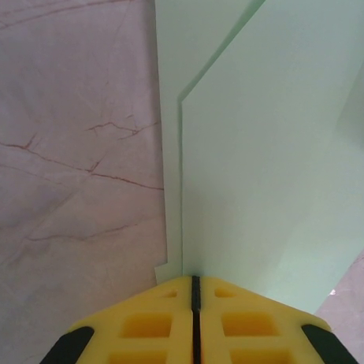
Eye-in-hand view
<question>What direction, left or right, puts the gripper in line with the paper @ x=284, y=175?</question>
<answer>Right.</answer>
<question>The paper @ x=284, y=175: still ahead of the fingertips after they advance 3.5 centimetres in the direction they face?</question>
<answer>No.</answer>
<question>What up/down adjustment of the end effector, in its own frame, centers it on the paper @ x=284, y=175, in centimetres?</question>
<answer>Up by 3.1 centimetres.</answer>
